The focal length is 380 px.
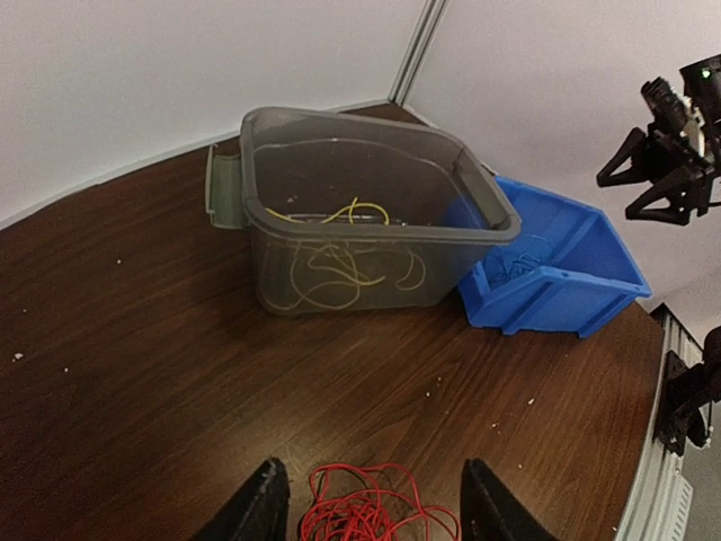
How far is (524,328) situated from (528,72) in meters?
0.477

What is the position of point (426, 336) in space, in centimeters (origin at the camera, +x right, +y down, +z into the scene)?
(5.8, 5.5, 38.4)

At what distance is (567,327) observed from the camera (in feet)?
1.438

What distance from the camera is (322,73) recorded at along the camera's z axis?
576mm

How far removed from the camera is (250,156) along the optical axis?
269mm

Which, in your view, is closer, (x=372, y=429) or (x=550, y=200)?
(x=372, y=429)

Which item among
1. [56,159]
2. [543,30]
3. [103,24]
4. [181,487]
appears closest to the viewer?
[181,487]

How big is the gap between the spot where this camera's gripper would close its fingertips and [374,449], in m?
0.218

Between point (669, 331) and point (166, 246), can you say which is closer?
point (166, 246)

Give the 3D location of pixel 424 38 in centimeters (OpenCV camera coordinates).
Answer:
(11.1, -49.7, 66.3)

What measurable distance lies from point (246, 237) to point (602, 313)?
1.432 ft

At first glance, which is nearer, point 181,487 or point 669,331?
point 181,487

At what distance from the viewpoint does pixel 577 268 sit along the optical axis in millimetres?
494

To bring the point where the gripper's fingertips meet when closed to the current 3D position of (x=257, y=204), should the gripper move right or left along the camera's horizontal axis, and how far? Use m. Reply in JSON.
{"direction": "left", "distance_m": 0.076}

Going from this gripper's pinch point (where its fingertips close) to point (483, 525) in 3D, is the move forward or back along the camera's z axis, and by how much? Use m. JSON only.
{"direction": "back", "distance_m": 0.023}

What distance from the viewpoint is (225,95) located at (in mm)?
466

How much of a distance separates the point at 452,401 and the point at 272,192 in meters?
0.282

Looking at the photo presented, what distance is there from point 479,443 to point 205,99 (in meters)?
0.532

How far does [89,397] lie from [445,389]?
1.048 feet

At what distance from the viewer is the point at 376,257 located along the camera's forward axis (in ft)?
0.981

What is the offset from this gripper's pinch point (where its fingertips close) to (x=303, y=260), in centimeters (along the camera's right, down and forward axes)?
(-5.1, -6.9, 18.8)

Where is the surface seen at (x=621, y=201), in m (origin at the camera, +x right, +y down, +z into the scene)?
(0.458, -0.148, 0.578)

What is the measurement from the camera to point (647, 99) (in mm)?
262

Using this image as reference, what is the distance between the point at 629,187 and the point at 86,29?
32.23 inches

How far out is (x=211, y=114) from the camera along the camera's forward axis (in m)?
0.471

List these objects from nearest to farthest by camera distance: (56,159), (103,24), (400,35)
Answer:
(103,24) < (56,159) < (400,35)

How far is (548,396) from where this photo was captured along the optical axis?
15.01 inches
